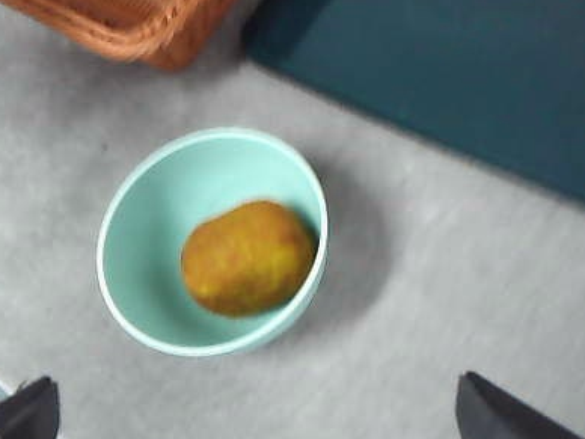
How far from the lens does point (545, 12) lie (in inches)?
15.56

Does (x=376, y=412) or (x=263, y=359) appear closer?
(x=376, y=412)

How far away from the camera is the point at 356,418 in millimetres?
333

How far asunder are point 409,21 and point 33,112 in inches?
10.22

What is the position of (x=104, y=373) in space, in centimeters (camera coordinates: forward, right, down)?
(37.6, -10.5, 8.7)

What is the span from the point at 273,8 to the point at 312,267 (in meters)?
0.205

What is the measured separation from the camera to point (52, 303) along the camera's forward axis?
1.320 ft

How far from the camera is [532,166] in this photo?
0.359 meters

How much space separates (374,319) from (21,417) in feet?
0.866

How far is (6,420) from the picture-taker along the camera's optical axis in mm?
100

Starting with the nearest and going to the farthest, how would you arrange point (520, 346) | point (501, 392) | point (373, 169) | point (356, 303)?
point (501, 392)
point (520, 346)
point (356, 303)
point (373, 169)

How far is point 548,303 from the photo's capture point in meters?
0.333

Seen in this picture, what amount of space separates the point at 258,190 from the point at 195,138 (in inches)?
1.84

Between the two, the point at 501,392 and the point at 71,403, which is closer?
the point at 501,392

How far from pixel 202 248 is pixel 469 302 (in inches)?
5.34

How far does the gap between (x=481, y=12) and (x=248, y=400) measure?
0.258 meters

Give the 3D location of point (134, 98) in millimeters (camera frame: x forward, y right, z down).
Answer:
(451, -105, -81)

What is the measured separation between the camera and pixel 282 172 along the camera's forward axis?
0.358 meters

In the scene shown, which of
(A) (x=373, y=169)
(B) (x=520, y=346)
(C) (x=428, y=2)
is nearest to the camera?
(B) (x=520, y=346)

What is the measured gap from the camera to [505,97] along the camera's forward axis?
380 mm

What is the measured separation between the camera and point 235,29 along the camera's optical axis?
45.4cm

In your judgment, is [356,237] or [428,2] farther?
[428,2]

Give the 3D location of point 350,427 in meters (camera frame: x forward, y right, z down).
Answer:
(0.332, 0.028, 0.102)
